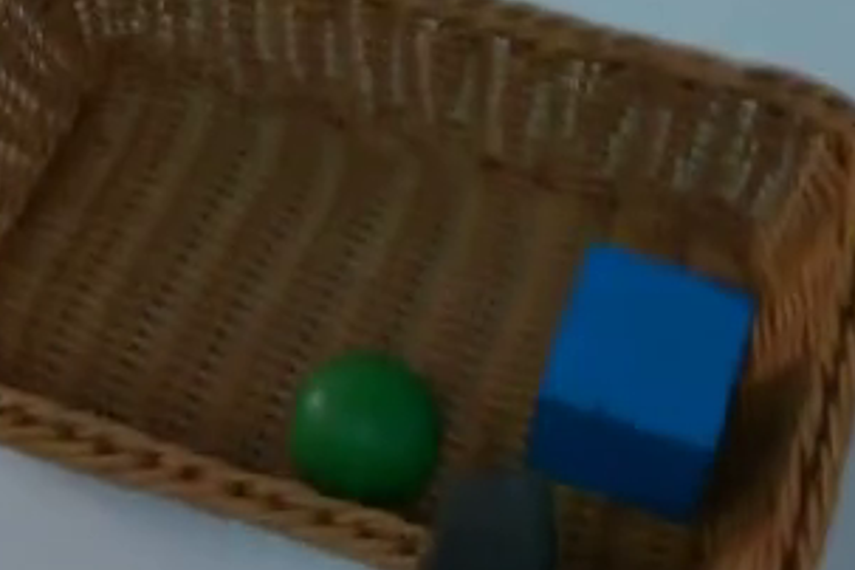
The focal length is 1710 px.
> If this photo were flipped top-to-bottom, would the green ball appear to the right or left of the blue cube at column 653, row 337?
left
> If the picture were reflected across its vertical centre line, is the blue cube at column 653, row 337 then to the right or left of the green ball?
left
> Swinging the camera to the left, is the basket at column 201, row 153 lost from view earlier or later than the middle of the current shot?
later
